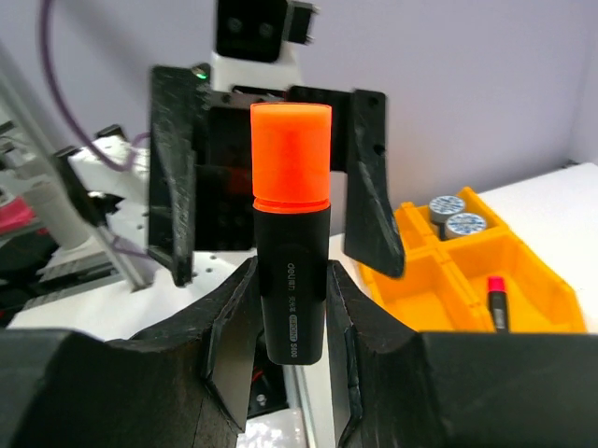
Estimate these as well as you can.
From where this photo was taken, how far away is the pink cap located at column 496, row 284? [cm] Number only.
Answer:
56.2
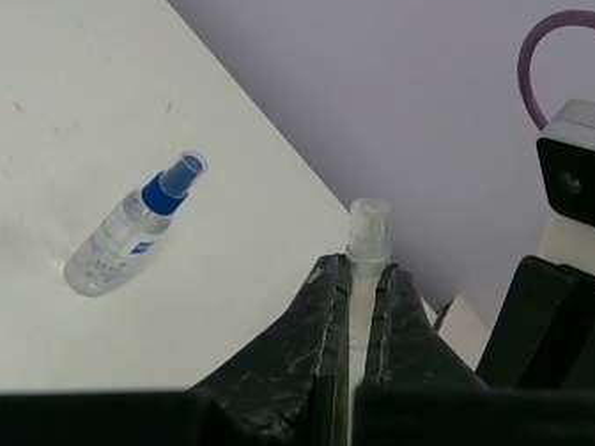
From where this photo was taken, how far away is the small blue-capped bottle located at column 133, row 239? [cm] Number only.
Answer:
44.0
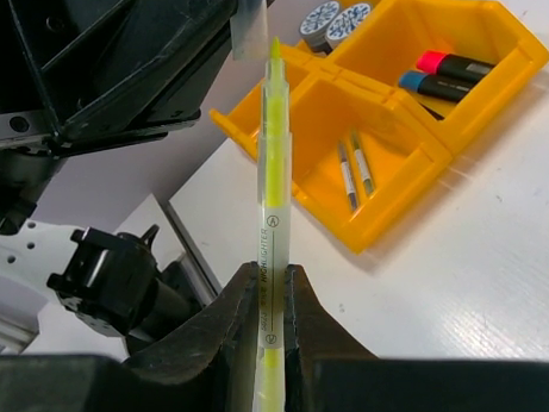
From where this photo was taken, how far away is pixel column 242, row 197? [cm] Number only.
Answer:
60.3
